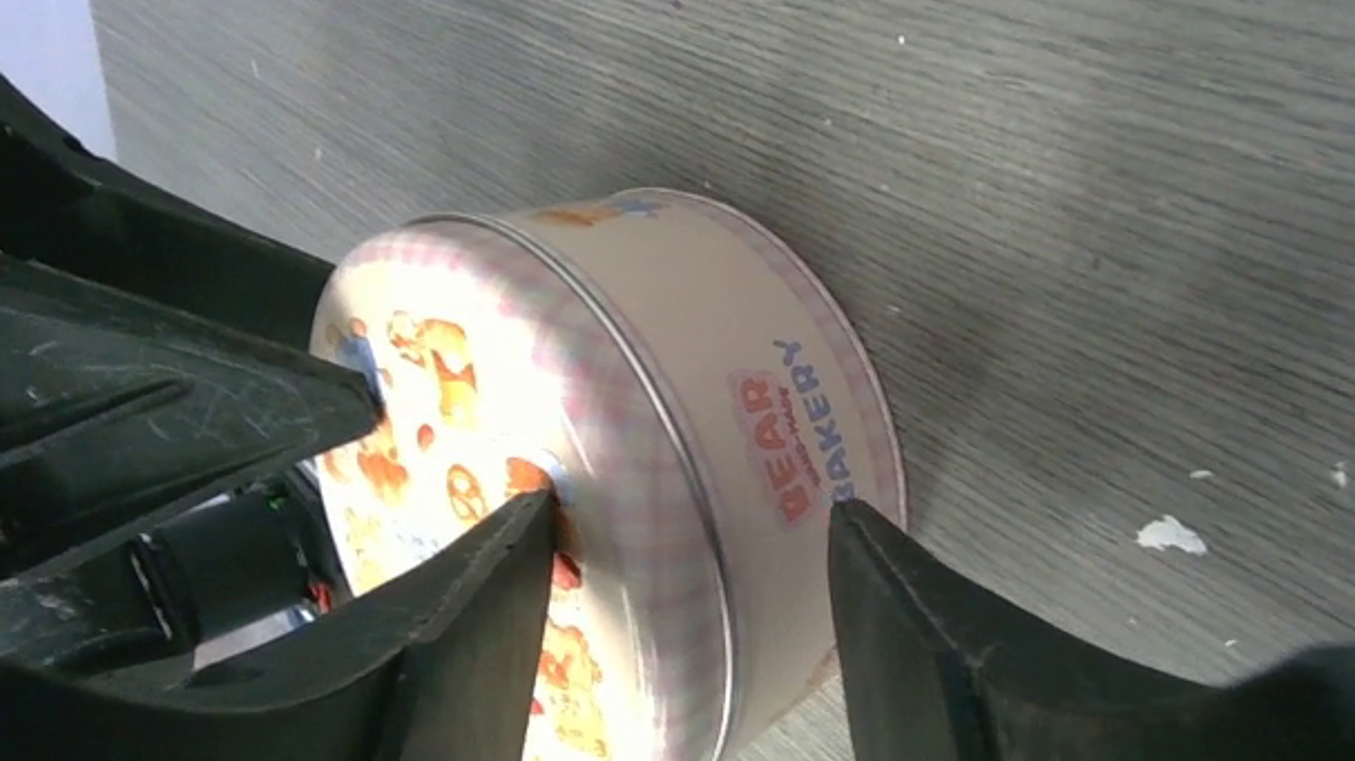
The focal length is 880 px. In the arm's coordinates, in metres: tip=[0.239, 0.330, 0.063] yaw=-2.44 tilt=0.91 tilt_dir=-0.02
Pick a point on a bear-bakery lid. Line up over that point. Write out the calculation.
Bear-bakery lid: pixel (514, 393)
Where the gripper would land: (689, 514)
Gap right in the image ≈ -0.024 m
Gap up in the image ≈ 0.020 m
Image right, in the arm's axes = (cos(yaw), sin(yaw)) = (cos(-2.44), sin(-2.44)) = (-0.764, -0.645)
Image up, in the arm's axes = (-sin(yaw), cos(yaw)) = (0.645, -0.764)
Move = gap right * image right + gap up * image up = -0.024 * (-0.764, -0.645) + 0.020 * (0.645, -0.764) = (0.031, 0.000) m
Goal = tip + move = (0.239, 0.330) + (0.031, 0.000) = (0.270, 0.330) m
Distance to move = sqrt(0.031^2 + 0.000^2) = 0.031 m
Lined up to begin with (within 0.02 m)? 0.031 >= 0.02, so no
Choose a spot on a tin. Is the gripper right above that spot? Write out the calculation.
Tin: pixel (632, 353)
Where the gripper would land: (689, 514)
Gap right in the image ≈ -0.009 m
Gap up in the image ≈ 0.027 m
Image right, in the arm's axes = (cos(yaw), sin(yaw)) = (cos(-2.44), sin(-2.44)) = (-0.764, -0.645)
Image up, in the arm's axes = (-sin(yaw), cos(yaw)) = (0.645, -0.764)
Move = gap right * image right + gap up * image up = -0.009 * (-0.764, -0.645) + 0.027 * (0.645, -0.764) = (0.024, -0.015) m
Goal = tip + move = (0.239, 0.330) + (0.024, -0.015) = (0.263, 0.315) m
Distance to move = sqrt(0.024^2 + (-0.015)^2) = 0.028 m
Lined up (within 0.02 m)? 0.028 >= 0.02, so no
